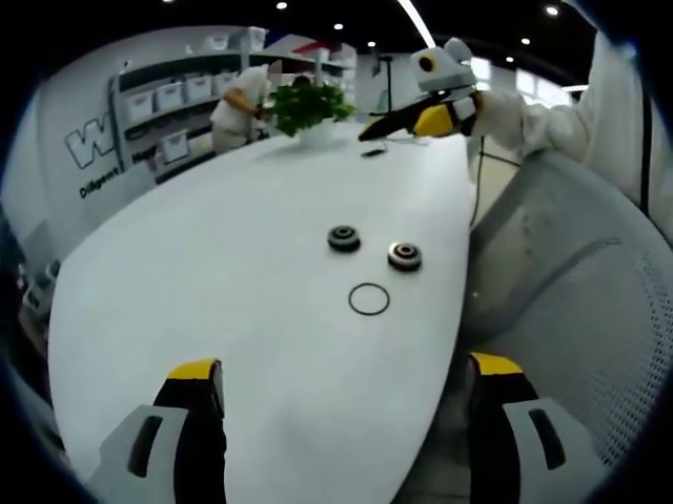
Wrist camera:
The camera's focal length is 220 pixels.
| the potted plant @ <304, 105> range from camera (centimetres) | 68.1 |
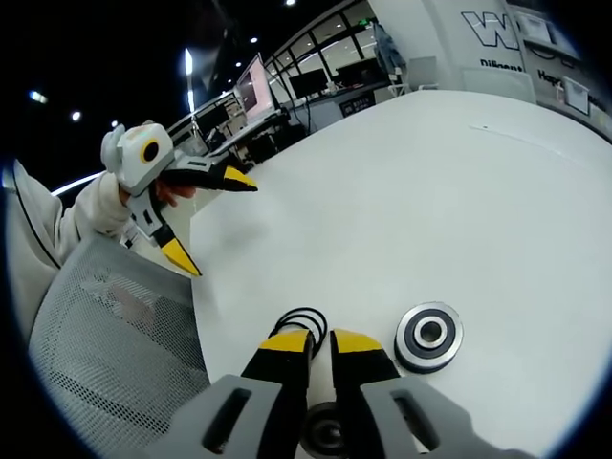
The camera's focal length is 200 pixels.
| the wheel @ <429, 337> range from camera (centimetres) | 8.9 |
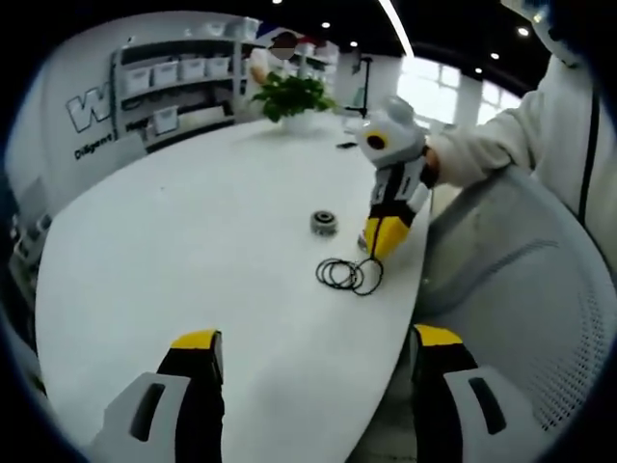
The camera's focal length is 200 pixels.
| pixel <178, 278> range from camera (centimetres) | 22.1 |
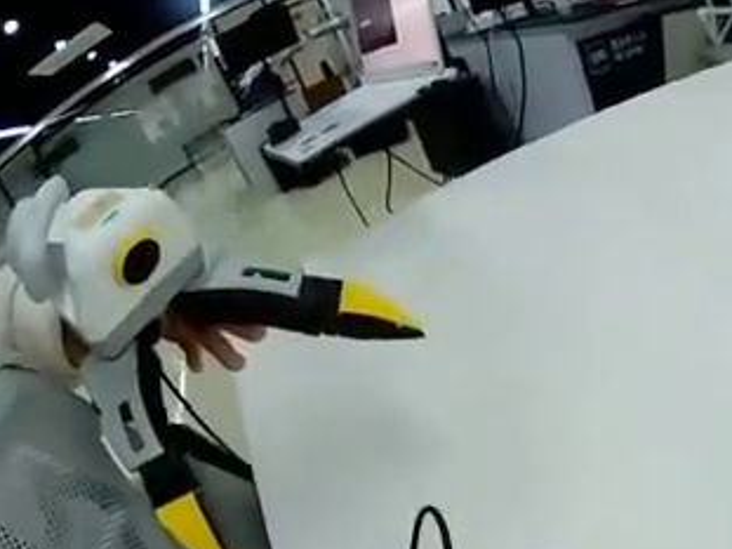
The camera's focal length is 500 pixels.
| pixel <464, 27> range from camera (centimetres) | 262.7 |
